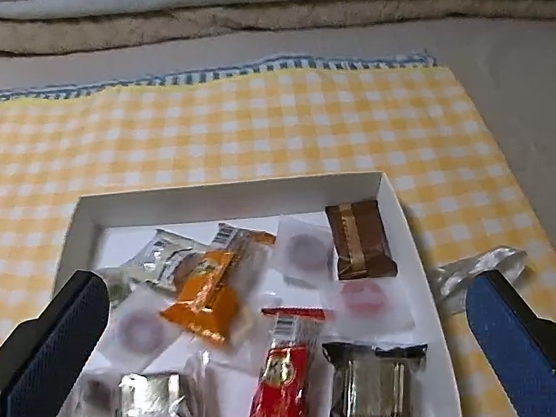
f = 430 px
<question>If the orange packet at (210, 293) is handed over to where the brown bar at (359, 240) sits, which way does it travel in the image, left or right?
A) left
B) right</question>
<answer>B</answer>
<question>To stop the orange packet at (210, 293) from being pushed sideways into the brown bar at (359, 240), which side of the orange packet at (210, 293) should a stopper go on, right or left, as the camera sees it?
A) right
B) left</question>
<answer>A</answer>
